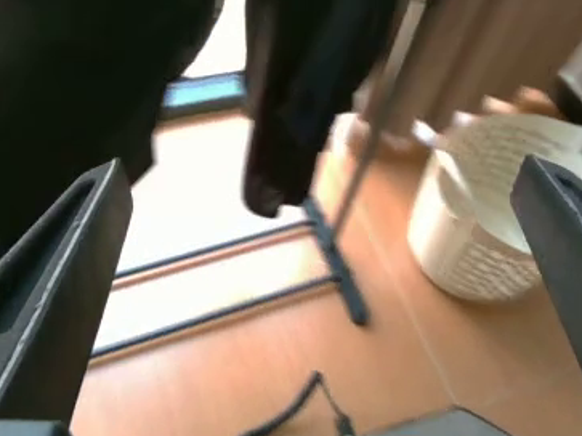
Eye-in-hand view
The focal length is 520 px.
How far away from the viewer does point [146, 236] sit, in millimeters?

1290 mm.

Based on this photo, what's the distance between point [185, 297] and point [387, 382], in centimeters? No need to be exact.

50 cm.

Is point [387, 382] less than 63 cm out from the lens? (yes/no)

No.

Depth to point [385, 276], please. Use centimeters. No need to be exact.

133 cm.

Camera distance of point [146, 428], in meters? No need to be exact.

1.05 m.

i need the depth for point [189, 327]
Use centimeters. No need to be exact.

117 cm.

